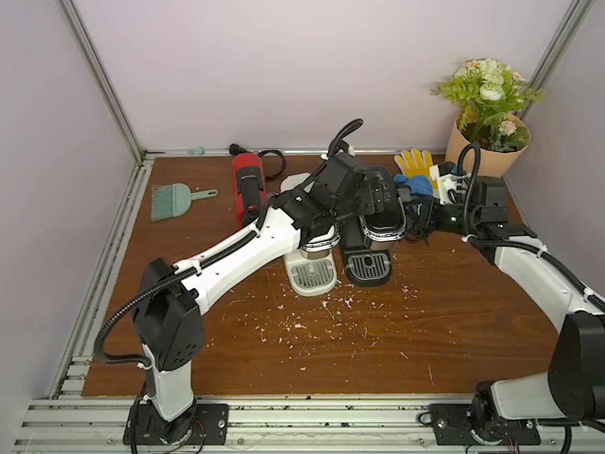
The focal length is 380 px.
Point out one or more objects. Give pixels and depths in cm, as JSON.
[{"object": "red coffee machine", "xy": [249, 175], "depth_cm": 91.3}, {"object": "black power cord", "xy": [233, 149], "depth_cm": 124.2}]
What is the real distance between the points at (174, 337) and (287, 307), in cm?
48.2
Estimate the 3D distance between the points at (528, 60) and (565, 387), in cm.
85.5
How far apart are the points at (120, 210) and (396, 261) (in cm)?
83.1
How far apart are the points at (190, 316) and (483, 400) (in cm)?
55.2
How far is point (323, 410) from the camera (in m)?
0.779
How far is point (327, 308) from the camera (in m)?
0.900
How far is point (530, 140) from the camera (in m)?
1.015
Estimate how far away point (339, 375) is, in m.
0.810
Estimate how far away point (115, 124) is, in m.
1.138
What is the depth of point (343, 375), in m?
0.809
